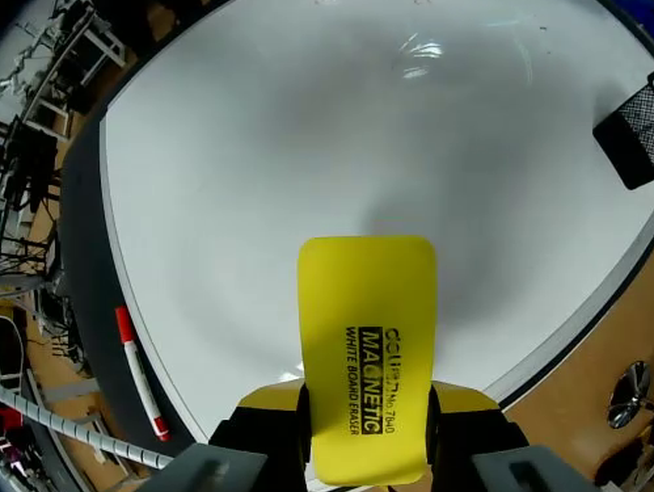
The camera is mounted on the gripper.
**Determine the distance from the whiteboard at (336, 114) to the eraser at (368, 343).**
18.0 cm

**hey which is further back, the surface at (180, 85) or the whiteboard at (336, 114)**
the surface at (180, 85)

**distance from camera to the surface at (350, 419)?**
9.1 cm

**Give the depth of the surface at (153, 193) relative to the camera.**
24.2 cm

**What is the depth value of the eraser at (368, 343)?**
9.3 cm

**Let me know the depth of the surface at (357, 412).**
9.1 cm

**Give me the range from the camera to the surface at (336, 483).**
8.9 cm

